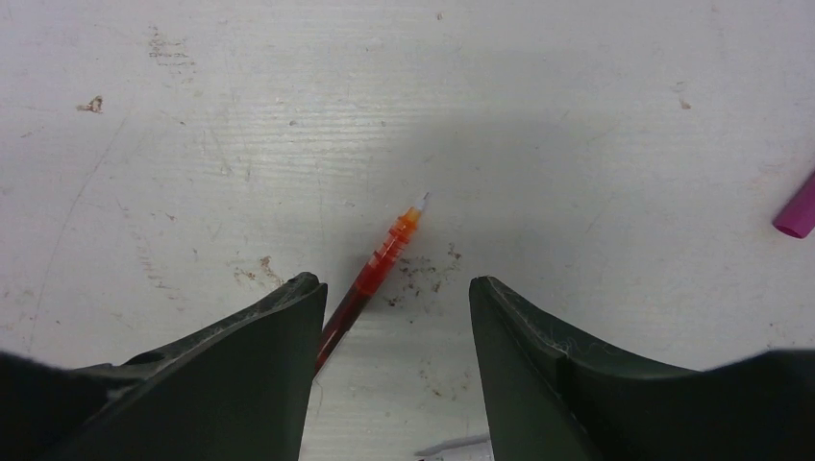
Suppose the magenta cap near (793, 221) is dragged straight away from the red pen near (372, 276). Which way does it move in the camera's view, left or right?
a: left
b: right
b
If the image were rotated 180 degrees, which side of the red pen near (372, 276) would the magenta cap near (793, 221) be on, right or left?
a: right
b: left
b
